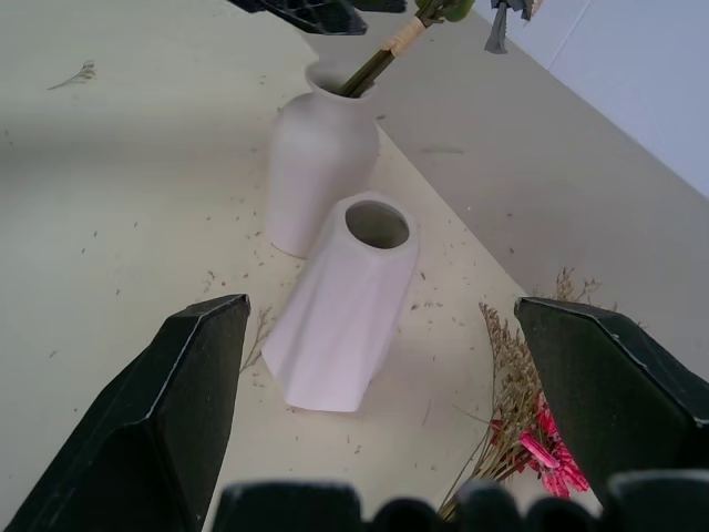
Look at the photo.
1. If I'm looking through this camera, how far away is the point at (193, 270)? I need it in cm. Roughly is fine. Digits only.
33
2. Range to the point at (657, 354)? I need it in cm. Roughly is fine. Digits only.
7
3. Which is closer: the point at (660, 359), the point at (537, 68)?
point at (660, 359)
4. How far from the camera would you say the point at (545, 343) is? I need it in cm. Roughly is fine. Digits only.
9
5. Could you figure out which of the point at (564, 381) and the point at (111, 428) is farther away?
point at (564, 381)
